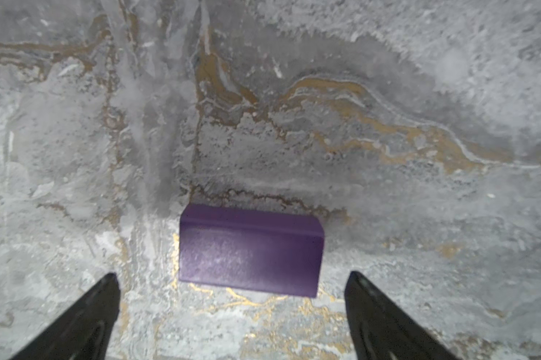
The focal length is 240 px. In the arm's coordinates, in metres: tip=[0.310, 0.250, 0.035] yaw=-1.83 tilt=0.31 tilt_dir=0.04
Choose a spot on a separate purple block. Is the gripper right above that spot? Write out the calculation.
Separate purple block: pixel (250, 250)
Spot straight below the gripper: (238, 271)
Gap right in the picture ≈ 0.005 m
Gap up in the picture ≈ 0.010 m
Picture right, in the arm's axes = (cos(yaw), sin(yaw)) = (cos(-1.83), sin(-1.83)) = (-0.256, -0.967)
Picture up, in the arm's axes = (-sin(yaw), cos(yaw)) = (0.967, -0.256)
Move = gap right * picture right + gap up * picture up = 0.005 * (-0.256, -0.967) + 0.010 * (0.967, -0.256) = (0.008, -0.007) m
New position = tip + move = (0.310, 0.250) + (0.008, -0.007) = (0.318, 0.243) m
Length of the move = sqrt(0.008^2 + (-0.007)^2) = 0.011 m
Lined up (within 0.02 m)? 0.011 < 0.02, so yes
